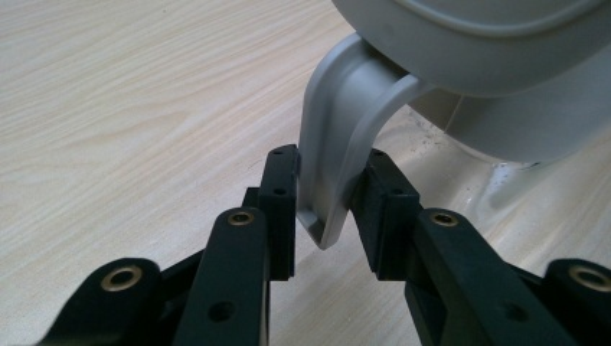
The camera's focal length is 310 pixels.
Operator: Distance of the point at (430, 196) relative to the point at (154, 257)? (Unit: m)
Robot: 0.134 meters
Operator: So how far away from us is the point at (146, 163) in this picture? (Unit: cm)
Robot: 16.6 centimeters
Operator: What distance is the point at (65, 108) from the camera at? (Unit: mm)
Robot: 190 millimeters
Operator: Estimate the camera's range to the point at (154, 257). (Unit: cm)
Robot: 13.6 centimeters
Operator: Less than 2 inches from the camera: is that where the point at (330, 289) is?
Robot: no
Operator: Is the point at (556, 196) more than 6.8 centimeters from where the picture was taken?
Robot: yes
